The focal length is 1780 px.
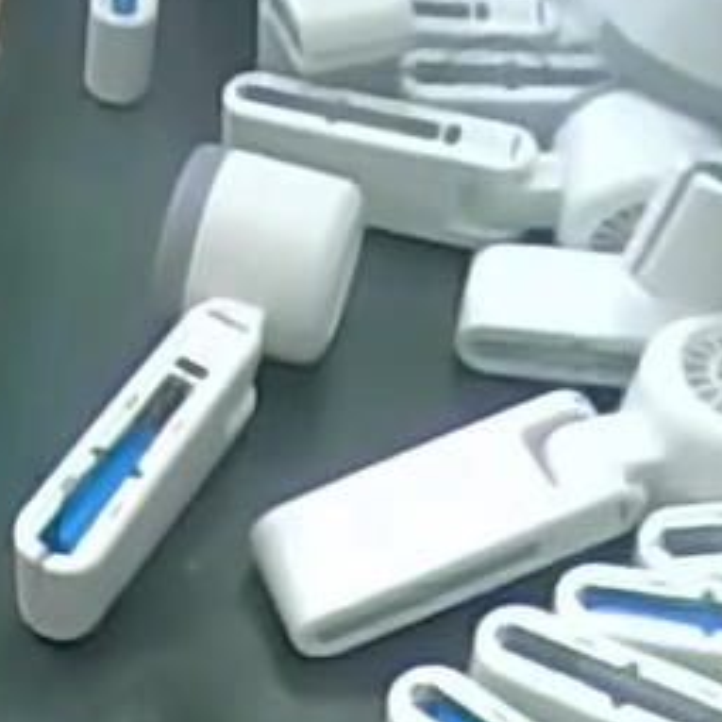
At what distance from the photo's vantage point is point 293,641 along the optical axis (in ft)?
1.577

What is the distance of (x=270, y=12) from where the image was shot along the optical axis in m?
0.617

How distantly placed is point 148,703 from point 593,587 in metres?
0.120

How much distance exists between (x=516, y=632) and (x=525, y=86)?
22.5 cm

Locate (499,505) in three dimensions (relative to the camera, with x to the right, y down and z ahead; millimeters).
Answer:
(37, 39, 485)

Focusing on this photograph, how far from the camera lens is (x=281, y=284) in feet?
1.778

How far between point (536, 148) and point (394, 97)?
51 mm

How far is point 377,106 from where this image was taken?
23.31 inches

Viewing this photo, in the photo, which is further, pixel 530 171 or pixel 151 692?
pixel 530 171

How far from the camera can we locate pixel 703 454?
0.491 metres

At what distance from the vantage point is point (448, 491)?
49.0 cm

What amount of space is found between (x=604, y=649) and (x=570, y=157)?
7.44 inches

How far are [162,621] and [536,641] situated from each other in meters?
0.103

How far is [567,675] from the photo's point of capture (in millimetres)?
448

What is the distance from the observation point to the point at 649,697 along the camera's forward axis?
447 millimetres

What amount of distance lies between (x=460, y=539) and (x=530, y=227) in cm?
13.6

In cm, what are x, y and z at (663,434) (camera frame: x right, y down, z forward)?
(8.2, 2.0, 49.4)

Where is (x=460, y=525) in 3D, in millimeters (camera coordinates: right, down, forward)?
(26, 44, 483)

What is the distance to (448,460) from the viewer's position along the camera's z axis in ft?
1.621

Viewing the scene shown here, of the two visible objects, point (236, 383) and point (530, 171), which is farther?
point (530, 171)
